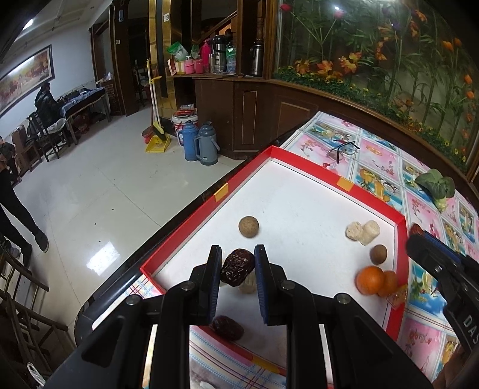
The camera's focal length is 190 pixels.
width of the small round brown fruit at (x=248, y=226) (centimeters): 2.2
the wrinkled dark red date at (x=238, y=265) est. width (centimeters): 1.8
dist the small round brown fruit at (x=248, y=226) to the wrinkled dark red date at (x=238, y=265) (centimeters): 7.8
the small round brown fruit at (x=248, y=226) camera distance (centimeters): 18.9
